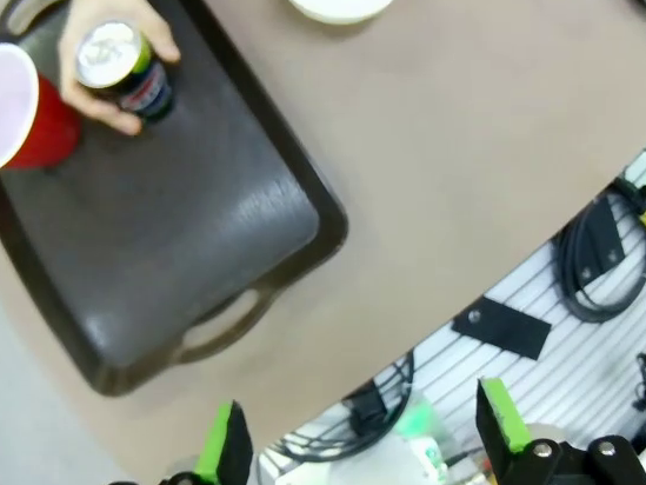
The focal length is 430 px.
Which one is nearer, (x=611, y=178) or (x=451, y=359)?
(x=611, y=178)

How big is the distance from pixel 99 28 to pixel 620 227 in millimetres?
686

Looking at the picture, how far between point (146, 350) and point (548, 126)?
443 mm

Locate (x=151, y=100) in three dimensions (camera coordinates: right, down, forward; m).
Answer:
(-0.135, -0.110, 0.303)

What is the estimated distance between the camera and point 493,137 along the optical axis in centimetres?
37.1

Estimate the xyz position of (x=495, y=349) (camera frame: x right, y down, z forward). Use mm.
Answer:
(239, 148, 546)

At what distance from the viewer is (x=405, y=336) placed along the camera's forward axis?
0.381 metres

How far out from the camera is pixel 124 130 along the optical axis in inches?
12.14

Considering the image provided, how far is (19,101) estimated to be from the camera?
0.778 ft

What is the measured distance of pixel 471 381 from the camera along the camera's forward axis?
0.545 metres

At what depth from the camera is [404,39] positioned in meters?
0.353

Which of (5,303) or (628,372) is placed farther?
(628,372)

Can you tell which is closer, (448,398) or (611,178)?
(611,178)

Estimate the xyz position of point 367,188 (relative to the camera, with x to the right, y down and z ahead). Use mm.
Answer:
(39, -46, 366)

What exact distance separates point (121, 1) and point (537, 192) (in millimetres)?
404

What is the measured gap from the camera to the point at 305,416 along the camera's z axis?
1.258 ft

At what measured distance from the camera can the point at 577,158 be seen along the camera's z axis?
380 millimetres

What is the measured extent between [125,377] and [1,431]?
0.610 ft

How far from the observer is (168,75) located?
341 millimetres

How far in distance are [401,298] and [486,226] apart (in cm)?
10.4

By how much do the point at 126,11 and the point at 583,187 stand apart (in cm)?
44.9
